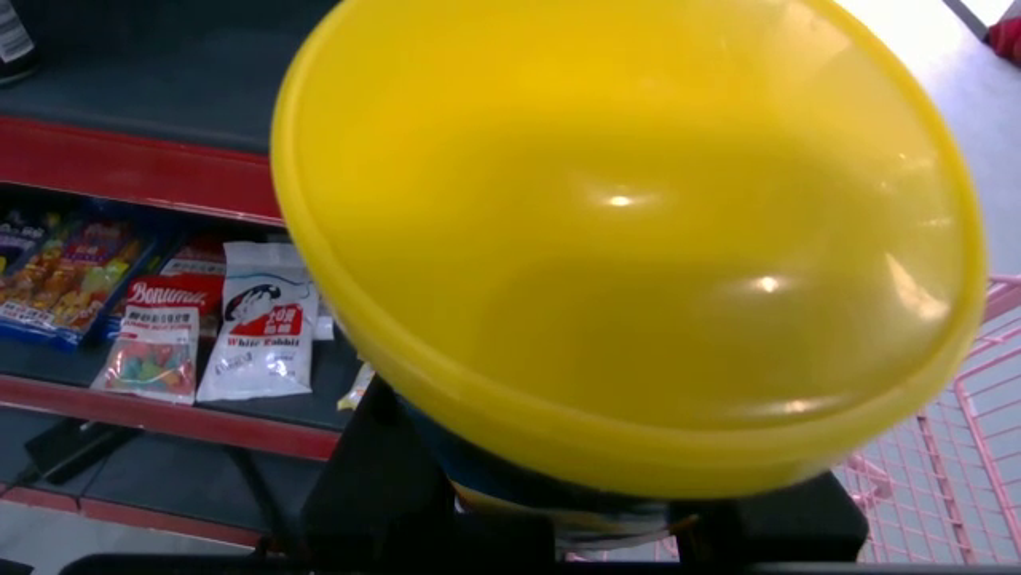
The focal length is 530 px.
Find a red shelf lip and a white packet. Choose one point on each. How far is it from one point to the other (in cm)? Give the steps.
Red shelf lip: at (208, 181), depth ~ 30.8 cm
White packet: at (260, 360), depth ~ 64.9 cm
Offset in the image plane ~ 19.8 cm
Depth offset = 64.9 - 30.8 = 34.1 cm
Distance = sqrt(offset in the image plane**2 + depth offset**2) = sqrt(19.8**2 + 34.1**2) = 39.4 cm
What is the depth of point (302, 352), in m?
0.658
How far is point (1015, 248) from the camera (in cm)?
172.3
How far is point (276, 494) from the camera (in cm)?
95.4
